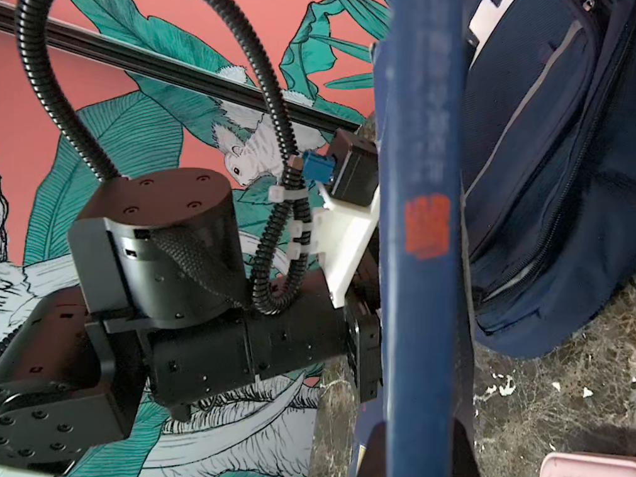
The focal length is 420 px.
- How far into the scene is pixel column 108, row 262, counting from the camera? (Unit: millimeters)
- 226 mm.
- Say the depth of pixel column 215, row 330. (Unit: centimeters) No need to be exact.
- 26 cm.
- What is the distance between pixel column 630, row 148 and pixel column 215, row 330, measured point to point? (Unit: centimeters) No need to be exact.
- 26 cm.
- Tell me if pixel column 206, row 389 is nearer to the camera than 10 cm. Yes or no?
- No.
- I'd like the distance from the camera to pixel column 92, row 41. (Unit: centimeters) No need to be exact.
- 87 cm.
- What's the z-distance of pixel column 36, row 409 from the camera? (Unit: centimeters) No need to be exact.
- 24 cm.
